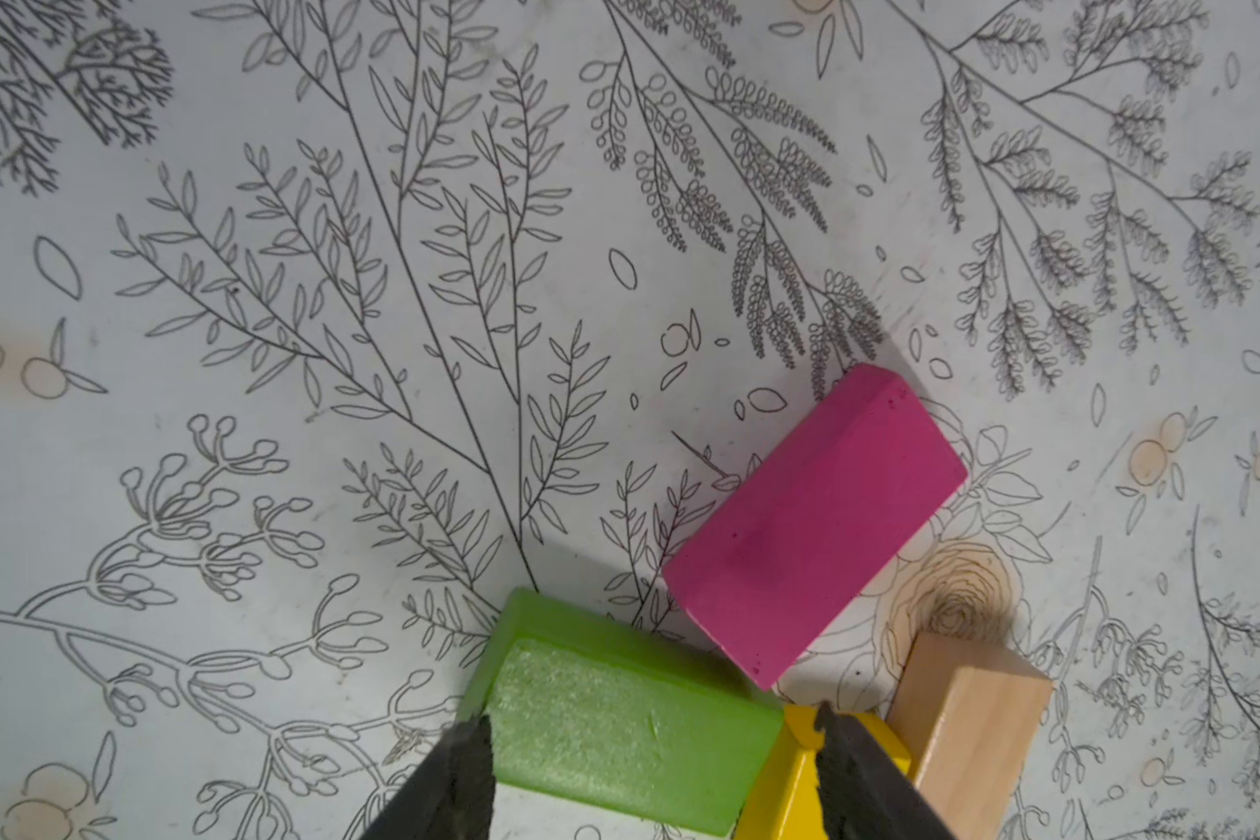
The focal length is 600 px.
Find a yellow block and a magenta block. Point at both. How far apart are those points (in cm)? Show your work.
Yellow block: at (772, 836), depth ≈ 13.3 cm
Magenta block: at (812, 524), depth ≈ 11.9 cm
Difference across the image ≈ 6.8 cm
Depth difference = 13.3 - 11.9 = 1.4 cm
Straight-line distance = √(difference across the image² + depth difference²) = √(6.8² + 1.4²) = 6.9 cm
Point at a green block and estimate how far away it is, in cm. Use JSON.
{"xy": [614, 735], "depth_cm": 11.6}
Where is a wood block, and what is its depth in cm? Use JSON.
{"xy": [971, 726], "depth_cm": 13.9}
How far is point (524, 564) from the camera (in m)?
0.120
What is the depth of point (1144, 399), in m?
0.150
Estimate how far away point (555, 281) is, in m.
0.111
